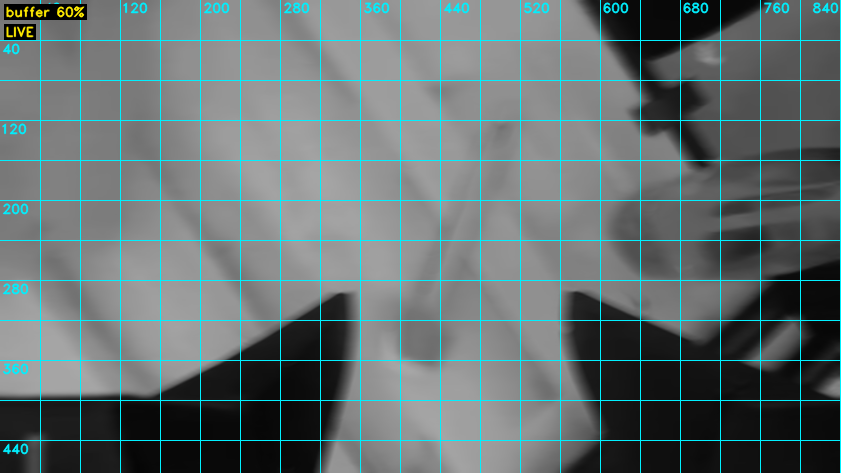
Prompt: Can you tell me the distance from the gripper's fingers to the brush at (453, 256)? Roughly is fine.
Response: roughly 183 mm

